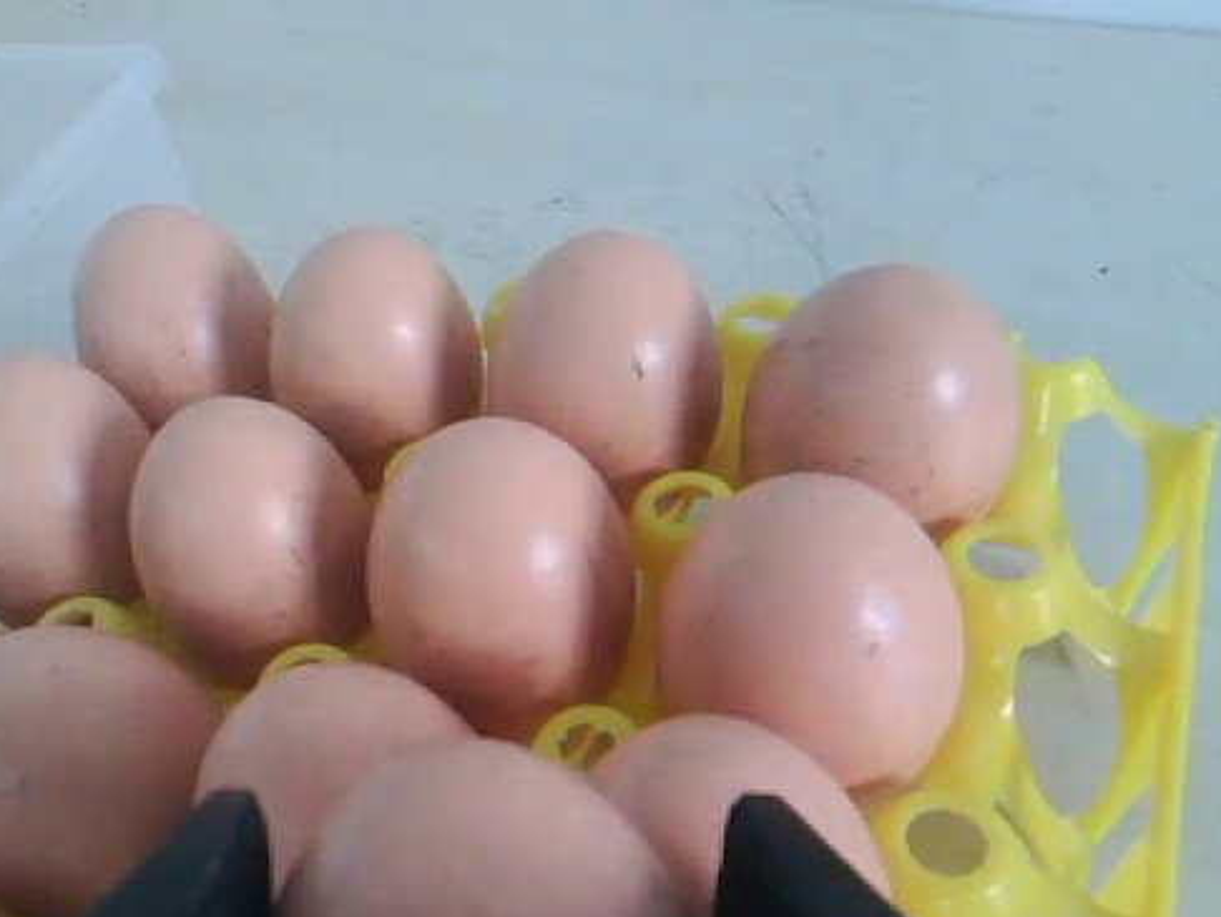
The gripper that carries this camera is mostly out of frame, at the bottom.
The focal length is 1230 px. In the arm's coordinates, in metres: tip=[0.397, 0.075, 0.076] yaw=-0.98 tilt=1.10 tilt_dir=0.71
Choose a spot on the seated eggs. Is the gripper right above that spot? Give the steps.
Seated eggs: at (503, 566)
Where the gripper would land: (498, 880)
Error right in the picture ~ -0.003 m
Error up in the picture ~ 0.056 m
Picture right, in the arm's axes = (cos(yaw), sin(yaw)) = (cos(-0.98), sin(-0.98)) = (0.557, -0.830)
Picture up, in the arm's axes = (-sin(yaw), cos(yaw)) = (0.830, 0.557)
Move = error right * picture right + error up * picture up = -0.003 * (0.557, -0.830) + 0.056 * (0.830, 0.557) = (0.045, 0.034) m
Target = tip + move = (0.397, 0.075) + (0.045, 0.034) = (0.442, 0.109) m
Distance to move = sqrt(0.045**2 + 0.034**2) = 0.056 m
Lined up (within 0.02 m)? 0.056 >= 0.02, so no
